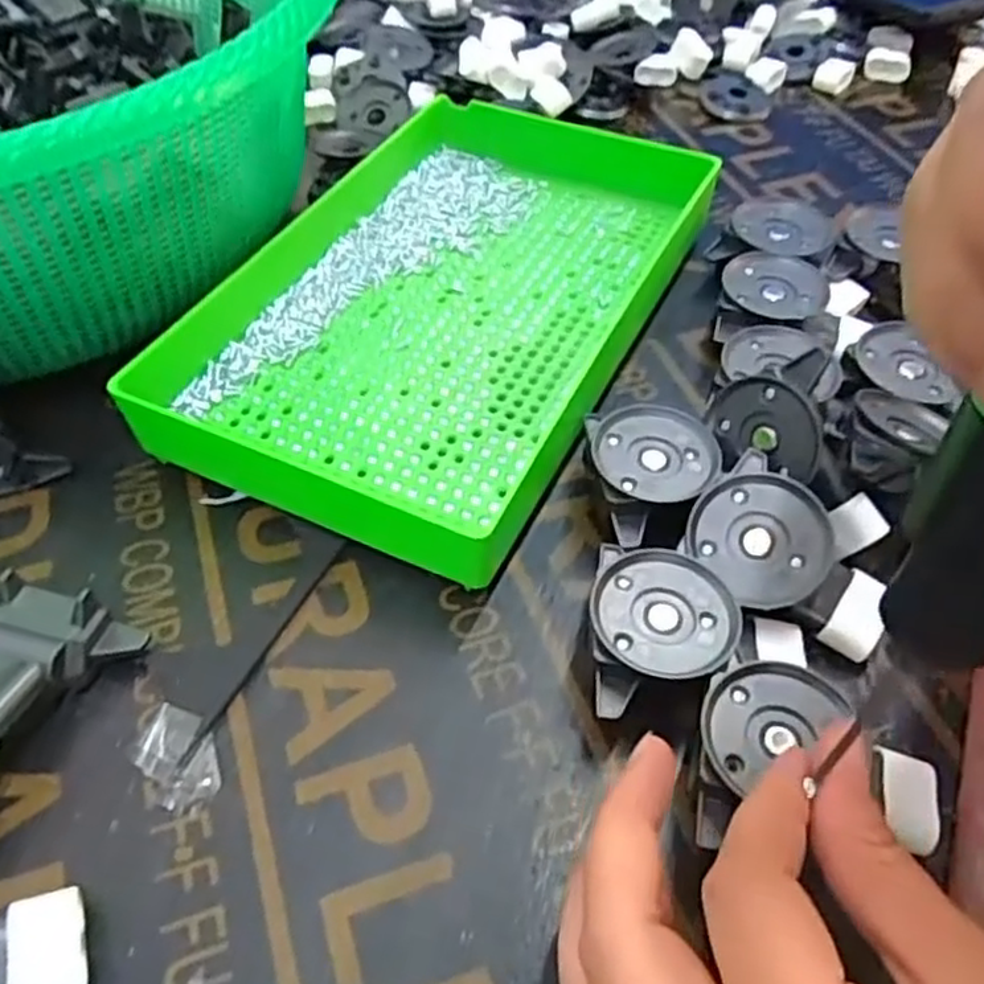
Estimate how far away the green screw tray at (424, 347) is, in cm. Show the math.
Endpoints: (520, 110), (280, 510)
True span ≈ 19.7 cm
Span in the image = sqrt((520 - 280)^2 + (510 - 110)^2) = 466 px
Focal length ≈ 850 px
Depth = focal length * true span / span in the image = 850 * 19.7 / 466 = 35.9 cm
